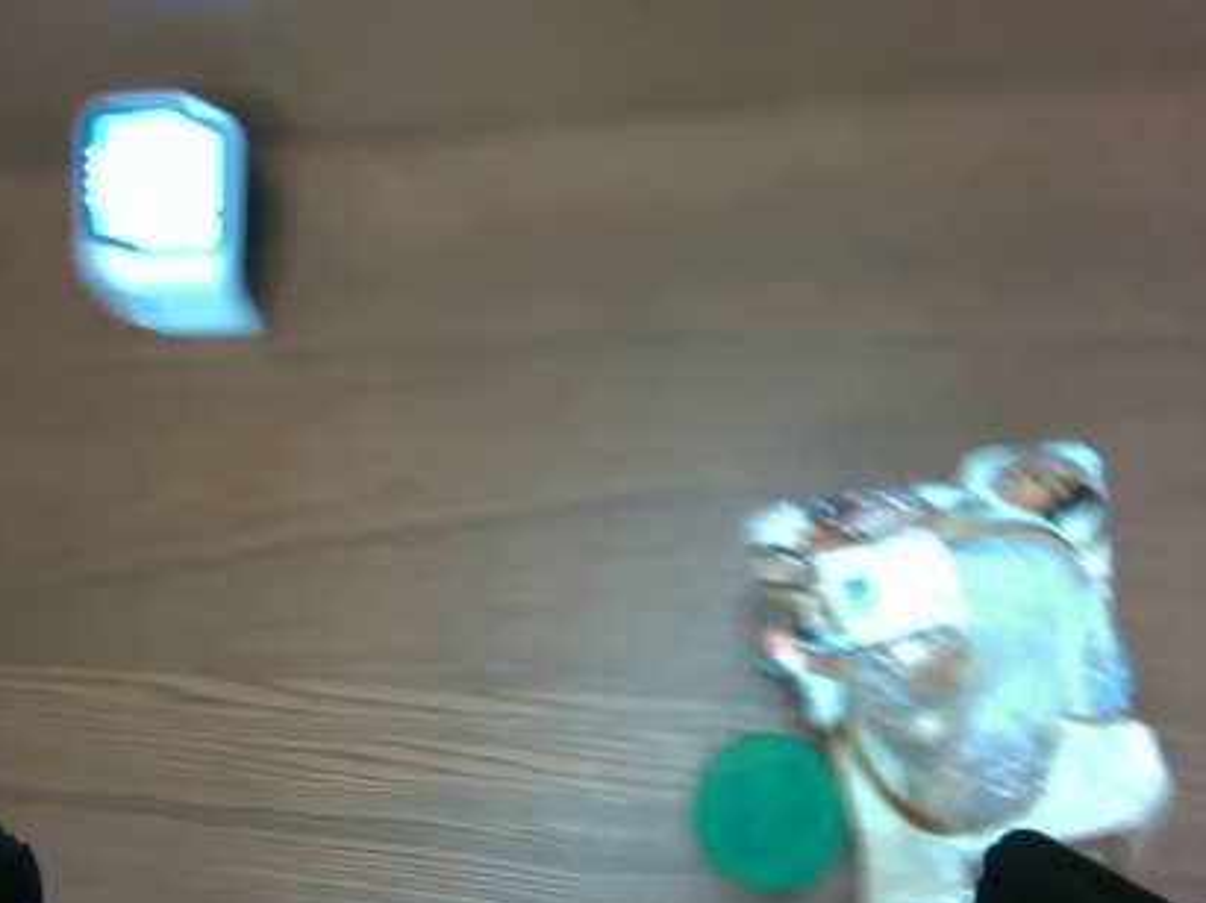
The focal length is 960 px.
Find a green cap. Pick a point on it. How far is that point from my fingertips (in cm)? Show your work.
Where the fingertips would meet: at (522, 875), depth ~ 9.5 cm
Green cap: at (772, 822), depth ~ 40.3 cm
Forward = object depth - fingertip depth = 40.3 - 9.5 = 30.8 cm
Right of the fingertips ~ 10.5 cm
Down from the fingertips ~ 9.1 cm
Distance = sqrt(forward**2 + right**2 + down**2) = sqrt(30.8**2 + 10.5**2 + 9.1**2) = 33.8 cm
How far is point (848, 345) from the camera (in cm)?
54.6
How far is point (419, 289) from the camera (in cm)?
61.7
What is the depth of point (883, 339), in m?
0.543
